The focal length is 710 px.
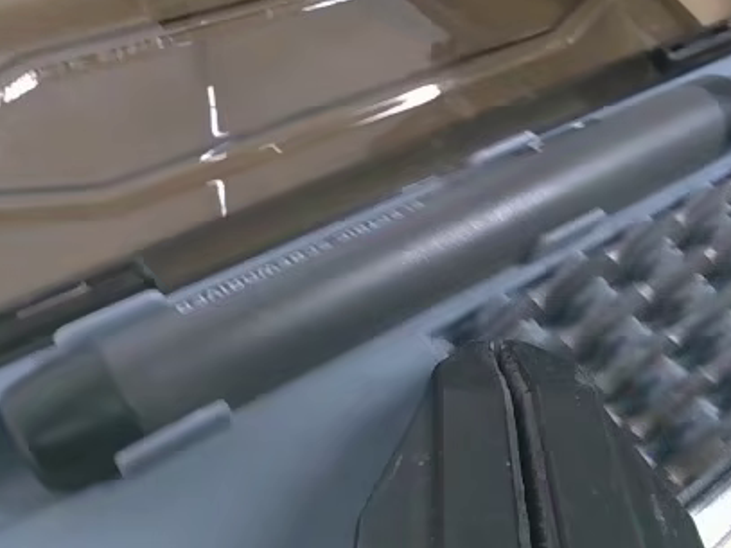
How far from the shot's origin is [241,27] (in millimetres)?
162

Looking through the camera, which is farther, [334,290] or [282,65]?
[282,65]

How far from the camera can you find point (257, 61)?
0.157 metres

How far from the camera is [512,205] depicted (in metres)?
0.128

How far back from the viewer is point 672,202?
13.5 cm

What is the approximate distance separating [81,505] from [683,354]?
97mm

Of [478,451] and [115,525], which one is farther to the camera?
[115,525]

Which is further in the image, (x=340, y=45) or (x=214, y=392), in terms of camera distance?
(x=340, y=45)

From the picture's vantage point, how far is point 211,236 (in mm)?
151

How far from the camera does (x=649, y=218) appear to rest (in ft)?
0.433

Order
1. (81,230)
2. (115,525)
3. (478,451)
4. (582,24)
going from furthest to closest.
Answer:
1. (582,24)
2. (81,230)
3. (115,525)
4. (478,451)

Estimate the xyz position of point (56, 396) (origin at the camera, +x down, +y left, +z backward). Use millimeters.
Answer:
(17, 43, -103)

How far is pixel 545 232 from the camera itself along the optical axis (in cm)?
12.7

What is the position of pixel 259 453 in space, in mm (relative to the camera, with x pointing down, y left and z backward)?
(26, 15, -102)

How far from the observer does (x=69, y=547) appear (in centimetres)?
9.6

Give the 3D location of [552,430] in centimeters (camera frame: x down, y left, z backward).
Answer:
(1.6, -1.9, -6.9)

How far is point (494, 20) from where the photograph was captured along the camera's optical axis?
173 millimetres

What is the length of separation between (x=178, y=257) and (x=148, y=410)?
4.7cm

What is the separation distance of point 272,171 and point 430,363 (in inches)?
2.44

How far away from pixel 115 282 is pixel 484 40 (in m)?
0.099

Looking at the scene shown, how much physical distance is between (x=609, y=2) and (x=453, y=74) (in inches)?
2.16

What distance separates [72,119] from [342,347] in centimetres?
7.5

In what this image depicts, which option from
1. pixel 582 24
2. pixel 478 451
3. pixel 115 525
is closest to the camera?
pixel 478 451
